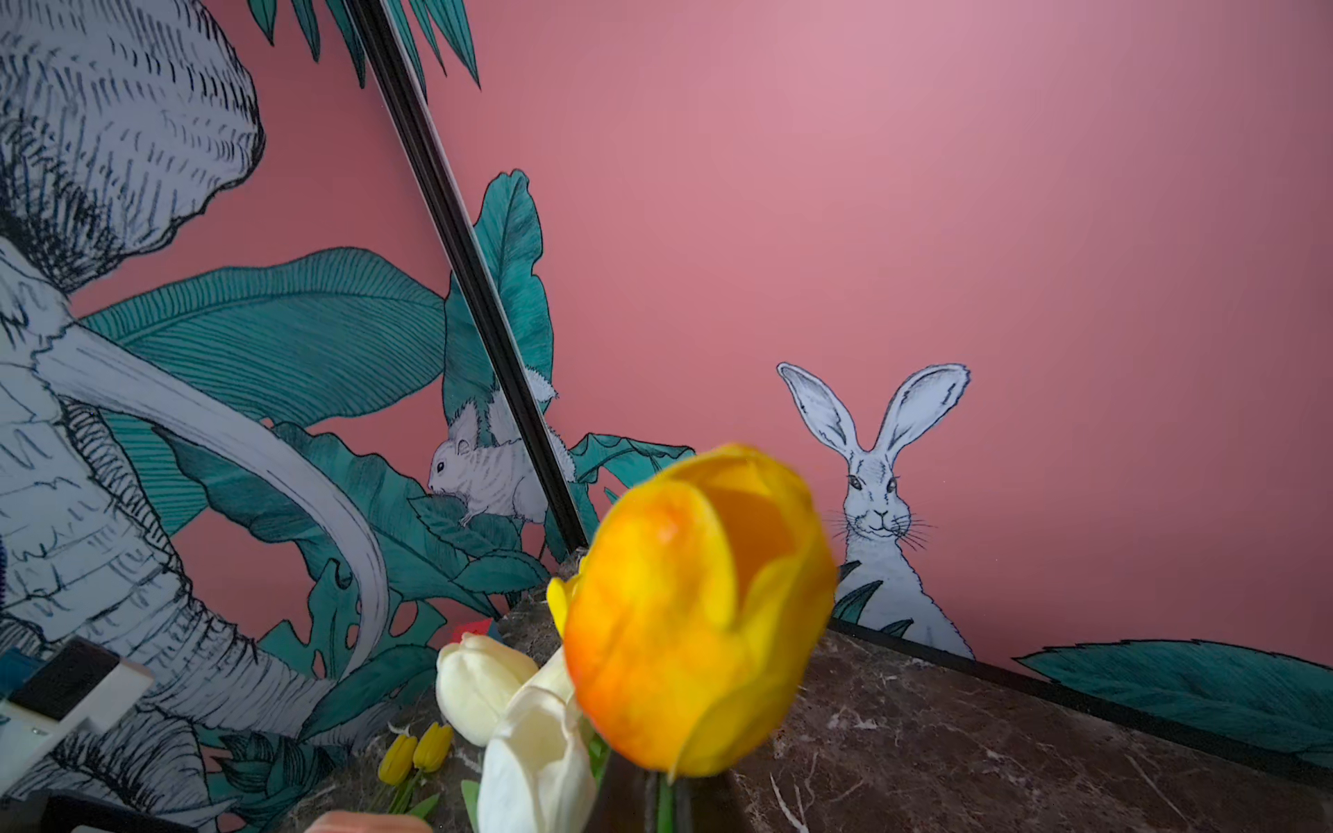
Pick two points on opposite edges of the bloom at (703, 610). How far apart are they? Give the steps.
True size: about 3.8 cm
Opposite edges: (584, 558), (808, 656)
Apparent size = sqrt((808 - 584)^2 + (656 - 558)^2) = 244 px
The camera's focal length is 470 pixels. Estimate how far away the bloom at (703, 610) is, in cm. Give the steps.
Distance = focal length * true size / apparent size = 470 * 3.8 / 244 = 7.3 cm
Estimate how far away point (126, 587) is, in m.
0.459
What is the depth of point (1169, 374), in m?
0.311
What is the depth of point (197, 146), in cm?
48.5
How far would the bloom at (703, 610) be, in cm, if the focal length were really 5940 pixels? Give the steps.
Distance = focal length * true size / apparent size = 5940 * 3.8 / 244 = 92.5 cm
